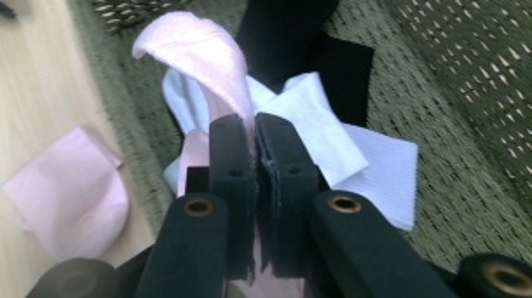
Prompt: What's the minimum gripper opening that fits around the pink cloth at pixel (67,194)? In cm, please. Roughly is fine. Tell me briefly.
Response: Close to 10 cm.

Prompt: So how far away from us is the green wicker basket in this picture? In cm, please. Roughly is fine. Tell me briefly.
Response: About 27 cm from the camera.

